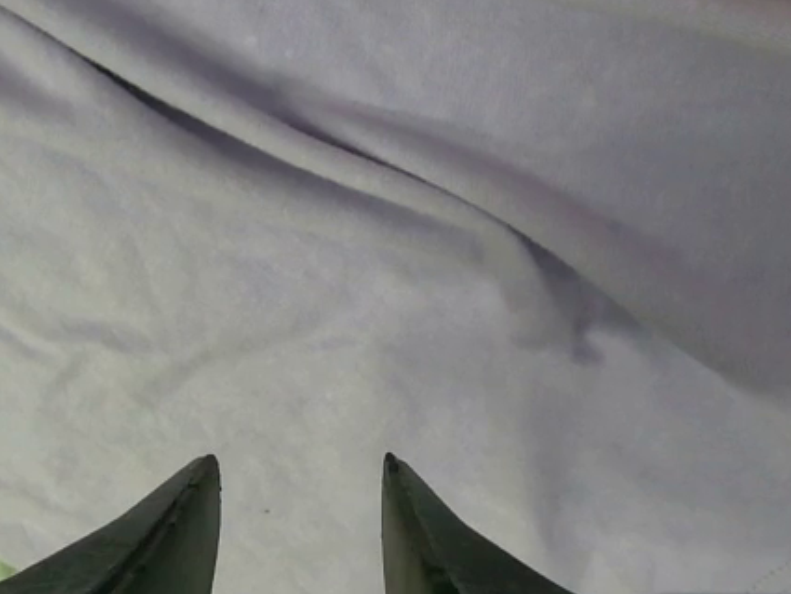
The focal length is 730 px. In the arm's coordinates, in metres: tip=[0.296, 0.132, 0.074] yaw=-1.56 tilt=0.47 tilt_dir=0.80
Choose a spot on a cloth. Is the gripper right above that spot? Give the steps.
Cloth: pixel (535, 220)
Where the gripper would land: (384, 338)
Offset right in the image: about 0.034 m
Offset up in the image: about 0.038 m
Image right, in the arm's axes = (cos(yaw), sin(yaw)) = (cos(-1.56), sin(-1.56)) = (0.011, -1.000)
Image up, in the arm's axes = (-sin(yaw), cos(yaw)) = (1.000, 0.011)
Move = offset right * image right + offset up * image up = 0.034 * (0.011, -1.000) + 0.038 * (1.000, 0.011) = (0.038, -0.034) m
New position = tip + move = (0.296, 0.132) + (0.038, -0.034) = (0.334, 0.098) m
Distance to move = sqrt(0.038^2 + (-0.034)^2) = 0.051 m
Lined up (within 0.02 m)? 0.051 >= 0.02, so no
